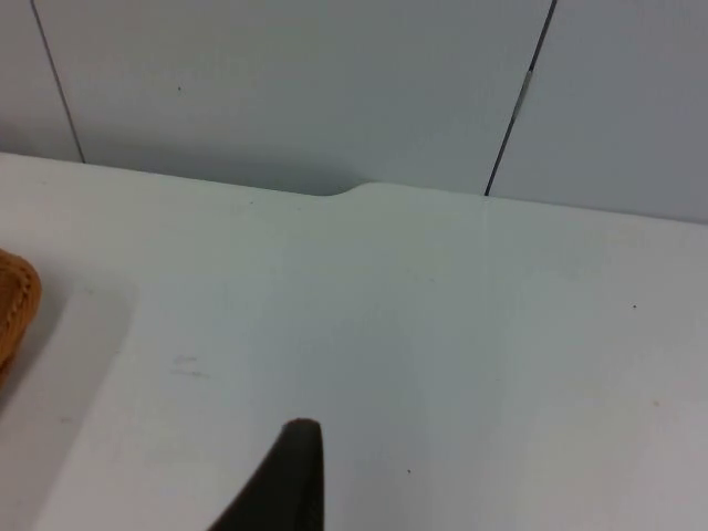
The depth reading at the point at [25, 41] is 57 centimeters.
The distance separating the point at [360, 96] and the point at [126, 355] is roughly 29 centimeters.
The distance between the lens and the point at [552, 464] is 51 centimeters.
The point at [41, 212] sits 61 centimeters from the camera.
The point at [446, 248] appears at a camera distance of 63 centimeters.
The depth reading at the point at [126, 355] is 53 centimeters.
